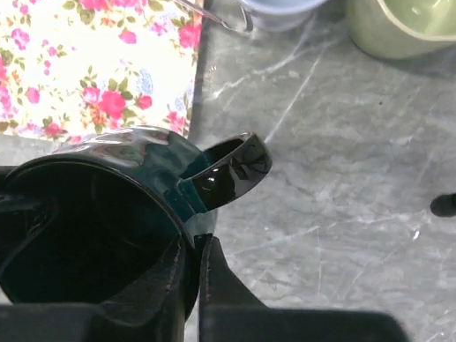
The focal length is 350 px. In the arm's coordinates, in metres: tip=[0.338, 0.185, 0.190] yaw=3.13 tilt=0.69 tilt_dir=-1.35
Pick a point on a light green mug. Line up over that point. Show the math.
Light green mug: at (394, 24)
Going straight down, the gripper lands at: (239, 181)
Gap right in the picture ≈ 0.094 m
Gap up in the picture ≈ 0.104 m
Picture right, in the arm's axes = (cos(yaw), sin(yaw)) = (cos(3.13), sin(3.13)) = (-1.000, 0.012)
Picture up, in the arm's axes = (-sin(yaw), cos(yaw)) = (-0.012, -1.000)
Move = gap right * picture right + gap up * picture up = 0.094 * (-1.000, 0.012) + 0.104 * (-0.012, -1.000) = (-0.095, -0.103) m
Target = tip + move = (0.338, 0.185) + (-0.095, -0.103) = (0.243, 0.082) m
Length of the move = sqrt((-0.095)^2 + (-0.103)^2) = 0.140 m
Lined up to begin with (within 0.02 m)? 0.140 >= 0.02, so no
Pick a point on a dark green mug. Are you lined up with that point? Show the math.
Dark green mug: at (118, 226)
Going straight down, the gripper lands at: (239, 181)
Gap right in the picture ≈ -0.050 m
Gap up in the picture ≈ -0.005 m
Picture right, in the arm's axes = (cos(yaw), sin(yaw)) = (cos(3.13), sin(3.13)) = (-1.000, 0.012)
Picture up, in the arm's axes = (-sin(yaw), cos(yaw)) = (-0.012, -1.000)
Move = gap right * picture right + gap up * picture up = -0.050 * (-1.000, 0.012) + (-0.005) * (-0.012, -1.000) = (0.050, 0.004) m
Target = tip + move = (0.338, 0.185) + (0.050, 0.004) = (0.388, 0.189) m
Length of the move = sqrt(0.050^2 + 0.004^2) = 0.050 m
Lined up (within 0.02 m)? 0.050 >= 0.02, so no
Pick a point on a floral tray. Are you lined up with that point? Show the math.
Floral tray: at (70, 66)
Going straight down, the gripper lands at: (239, 181)
Gap right in the picture ≈ -0.153 m
Gap up in the picture ≈ 0.102 m
Picture right, in the arm's axes = (cos(yaw), sin(yaw)) = (cos(3.13), sin(3.13)) = (-1.000, 0.012)
Picture up, in the arm's axes = (-sin(yaw), cos(yaw)) = (-0.012, -1.000)
Move = gap right * picture right + gap up * picture up = -0.153 * (-1.000, 0.012) + 0.102 * (-0.012, -1.000) = (0.152, -0.104) m
Target = tip + move = (0.338, 0.185) + (0.152, -0.104) = (0.490, 0.081) m
Length of the move = sqrt(0.152^2 + (-0.104)^2) = 0.184 m
Lined up (within 0.02 m)? 0.184 >= 0.02, so no
